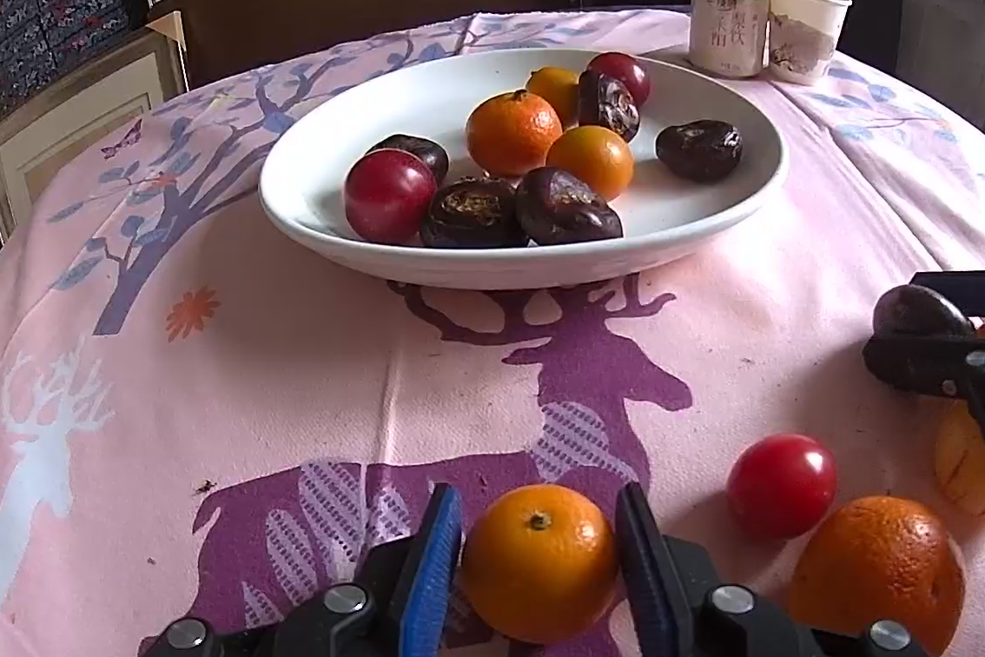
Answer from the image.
(1) If the red tomato seen at (783, 484) and the orange seen at (536, 570) swapped places, which way would the red tomato seen at (783, 484) have to move across the image, left or right? Answer in JSON.
Solution: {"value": "left"}
(2) In image coordinates where y increases downward, which object has the bigger y value: the dark purple fruit seen at (700, 150) or the red tomato seen at (783, 484)? Answer in JSON.
Solution: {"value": "the red tomato"}
(3) Should a centred tool travel towards or away from the right side of the frame to grab the dark purple fruit seen at (700, 150)? Answer in JSON.
Solution: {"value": "towards"}
(4) On a mirror-reversed display of this view, which side of the orange seen at (536, 570) would the red tomato seen at (783, 484) show up on, right or left? Answer in JSON.
Solution: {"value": "left"}
(5) Would cropping away the left half of the photo leave the part of the white plate seen at (666, 213) in it? Answer in JSON.
Solution: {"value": "yes"}
